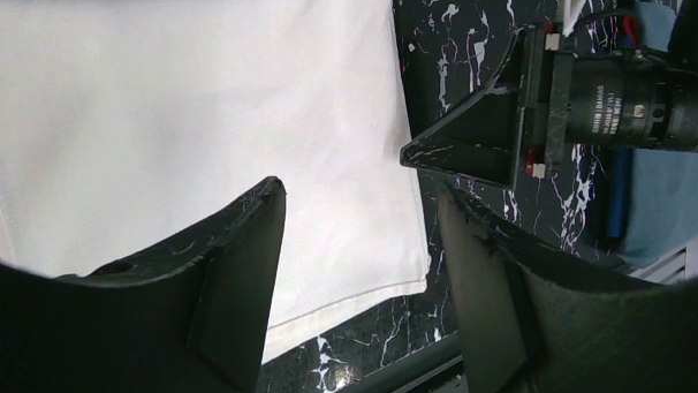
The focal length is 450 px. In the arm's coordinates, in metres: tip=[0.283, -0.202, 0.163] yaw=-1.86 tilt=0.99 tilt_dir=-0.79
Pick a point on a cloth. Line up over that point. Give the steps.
Cloth: at (154, 98)
Where the gripper would land: (217, 151)
Error right in the picture ≈ -0.034 m
Error up in the picture ≈ 0.031 m
Picture right, in the arm's axes = (cos(yaw), sin(yaw)) = (cos(-1.86), sin(-1.86)) = (-0.285, -0.958)
Picture up, in the arm's axes = (-sin(yaw), cos(yaw)) = (0.958, -0.285)
Move = error right × picture right + error up × picture up = -0.034 × (-0.285, -0.958) + 0.031 × (0.958, -0.285) = (0.039, 0.024) m
Goal = tip + move = (0.283, -0.202) + (0.039, 0.024) = (0.322, -0.178) m
Distance to move = √(0.039² + 0.024²) = 0.046 m
Lined up already (within 0.02 m)? 0.046 ≥ 0.02, so no
